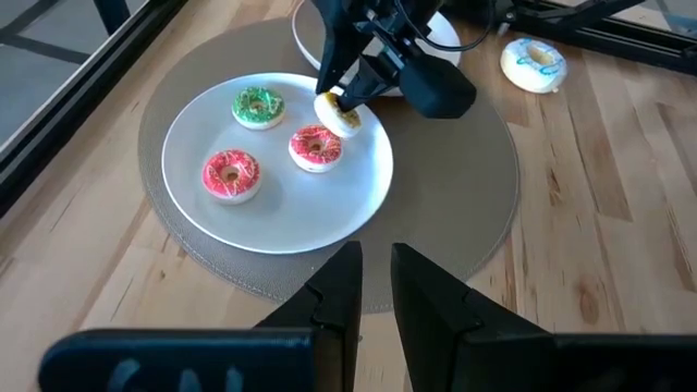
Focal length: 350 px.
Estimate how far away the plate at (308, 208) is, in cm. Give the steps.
Physical span ≈ 19.9 cm
Opposite edges: (162, 163), (392, 163)
Span in the image = 392 - 162 = 230 px
Depth = focal length × physical span / span in the image = 350 × 19.9 / 230 = 30.3 cm
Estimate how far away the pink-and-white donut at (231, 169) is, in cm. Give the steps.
Physical span ≈ 4.7 cm
Opposite edges: (203, 176), (260, 176)
Span in the image = 260 - 203 = 57 px
Depth = focal length × physical span / span in the image = 350 × 4.7 / 57 = 28.9 cm
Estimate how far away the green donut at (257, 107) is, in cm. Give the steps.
Physical span ≈ 4.8 cm
Opposite edges: (233, 105), (283, 105)
Span in the image = 283 - 233 = 50 px
Depth = focal length × physical span / span in the image = 350 × 4.8 / 50 = 33.6 cm
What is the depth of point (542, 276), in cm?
31.8
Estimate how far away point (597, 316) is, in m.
0.305
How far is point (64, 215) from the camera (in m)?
0.282
